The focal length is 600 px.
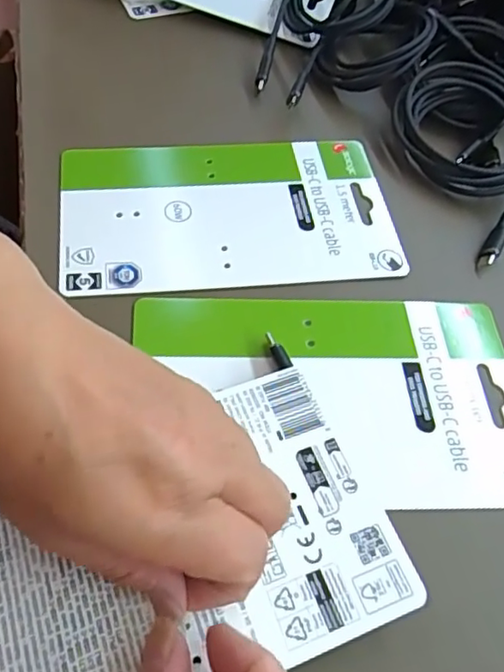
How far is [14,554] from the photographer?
217 millimetres

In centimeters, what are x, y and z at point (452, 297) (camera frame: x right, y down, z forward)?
(10.3, -2.1, 31.5)

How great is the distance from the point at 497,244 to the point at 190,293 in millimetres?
166

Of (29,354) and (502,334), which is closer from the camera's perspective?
(29,354)

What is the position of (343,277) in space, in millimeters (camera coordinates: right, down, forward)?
(47, -31, 312)

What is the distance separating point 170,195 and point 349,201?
10.2 cm

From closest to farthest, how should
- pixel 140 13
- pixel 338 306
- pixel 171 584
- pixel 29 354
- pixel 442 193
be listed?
pixel 29 354 → pixel 171 584 → pixel 338 306 → pixel 442 193 → pixel 140 13

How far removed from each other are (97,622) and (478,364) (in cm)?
20.1

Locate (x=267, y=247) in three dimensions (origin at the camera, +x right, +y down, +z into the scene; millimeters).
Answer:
(8, -47, 312)

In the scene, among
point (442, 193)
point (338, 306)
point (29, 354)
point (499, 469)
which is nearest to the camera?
point (29, 354)

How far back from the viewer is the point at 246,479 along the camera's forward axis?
0.646ft

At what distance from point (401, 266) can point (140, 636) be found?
8.28 inches

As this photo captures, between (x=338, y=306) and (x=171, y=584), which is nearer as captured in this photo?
(x=171, y=584)

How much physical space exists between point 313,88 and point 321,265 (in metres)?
0.14

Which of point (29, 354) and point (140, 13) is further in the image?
point (140, 13)

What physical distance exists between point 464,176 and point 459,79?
6.9 centimetres

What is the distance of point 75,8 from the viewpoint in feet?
1.31

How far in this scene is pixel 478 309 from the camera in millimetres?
313

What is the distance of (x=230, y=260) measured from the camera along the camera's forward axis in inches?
12.08

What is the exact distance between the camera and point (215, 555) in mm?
187

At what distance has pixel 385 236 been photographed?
0.33 metres

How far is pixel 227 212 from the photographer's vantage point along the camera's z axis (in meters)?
0.32

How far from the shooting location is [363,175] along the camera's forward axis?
348mm
